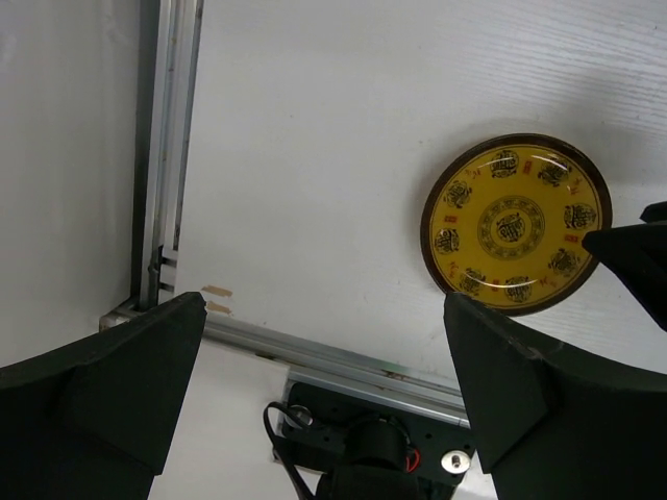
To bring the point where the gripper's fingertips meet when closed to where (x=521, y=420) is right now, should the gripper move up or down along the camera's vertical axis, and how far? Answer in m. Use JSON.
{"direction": "down", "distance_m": 0.020}

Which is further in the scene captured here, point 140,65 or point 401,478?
point 140,65

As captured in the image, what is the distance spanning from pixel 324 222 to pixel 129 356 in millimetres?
277

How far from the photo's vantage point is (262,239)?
38.2 centimetres

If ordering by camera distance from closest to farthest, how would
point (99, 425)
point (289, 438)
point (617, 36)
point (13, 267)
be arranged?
point (99, 425)
point (617, 36)
point (13, 267)
point (289, 438)

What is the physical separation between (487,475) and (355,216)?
10.69 inches

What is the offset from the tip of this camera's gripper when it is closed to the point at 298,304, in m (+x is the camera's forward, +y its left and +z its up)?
(0.248, 0.031, -0.031)

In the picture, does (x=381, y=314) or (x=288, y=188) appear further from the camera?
(x=381, y=314)

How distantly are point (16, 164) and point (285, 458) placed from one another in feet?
1.095

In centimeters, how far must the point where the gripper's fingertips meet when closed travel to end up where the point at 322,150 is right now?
22.6

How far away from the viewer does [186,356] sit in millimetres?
135

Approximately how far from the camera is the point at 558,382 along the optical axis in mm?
73

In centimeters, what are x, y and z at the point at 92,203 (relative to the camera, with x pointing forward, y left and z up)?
(38.8, 23.5, 5.0)

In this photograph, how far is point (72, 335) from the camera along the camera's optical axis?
40.5 cm

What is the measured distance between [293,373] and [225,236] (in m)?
0.155

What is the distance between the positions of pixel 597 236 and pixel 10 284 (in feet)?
1.412

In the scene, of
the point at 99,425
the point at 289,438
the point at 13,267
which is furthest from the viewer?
the point at 289,438

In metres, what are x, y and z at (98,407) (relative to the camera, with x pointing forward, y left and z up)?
(0.087, 0.051, -0.033)

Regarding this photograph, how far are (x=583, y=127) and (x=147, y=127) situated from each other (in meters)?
0.397

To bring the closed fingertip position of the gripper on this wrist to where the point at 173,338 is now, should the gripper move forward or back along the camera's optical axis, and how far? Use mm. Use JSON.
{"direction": "back", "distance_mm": 24}

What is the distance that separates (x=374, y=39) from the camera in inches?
12.47

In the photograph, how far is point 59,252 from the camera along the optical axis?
1.188 ft

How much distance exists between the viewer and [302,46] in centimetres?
32.6

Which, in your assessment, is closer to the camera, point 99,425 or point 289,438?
point 99,425

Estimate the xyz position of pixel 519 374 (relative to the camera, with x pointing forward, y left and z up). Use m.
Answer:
(0.089, -0.040, -0.026)

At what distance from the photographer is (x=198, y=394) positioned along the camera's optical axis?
1.453 feet

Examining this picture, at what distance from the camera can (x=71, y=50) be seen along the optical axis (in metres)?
0.322
